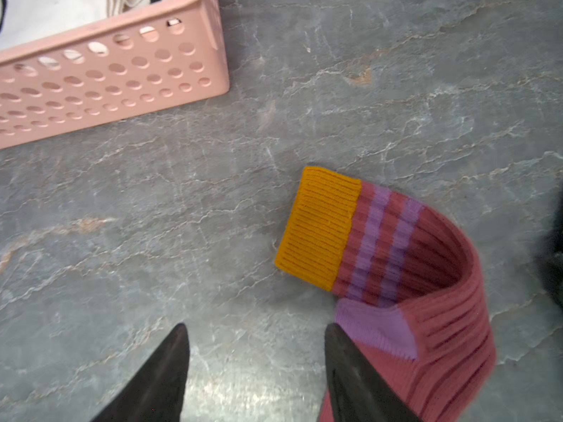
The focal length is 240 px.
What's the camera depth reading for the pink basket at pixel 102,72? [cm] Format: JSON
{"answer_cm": 14.6}
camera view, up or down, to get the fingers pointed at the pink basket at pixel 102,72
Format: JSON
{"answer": "up"}
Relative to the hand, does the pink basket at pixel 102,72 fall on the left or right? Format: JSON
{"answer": "left"}
